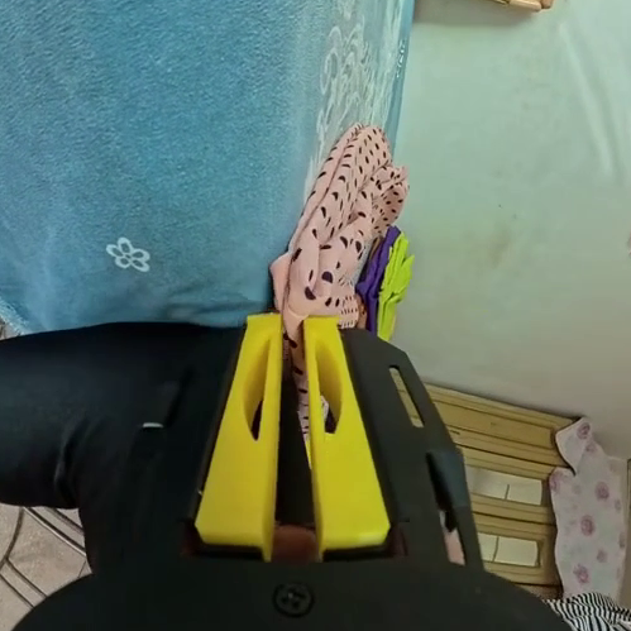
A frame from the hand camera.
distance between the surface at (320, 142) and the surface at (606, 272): 62 inches.
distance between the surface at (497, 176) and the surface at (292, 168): 48 inches.
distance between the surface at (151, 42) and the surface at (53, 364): 7 inches.
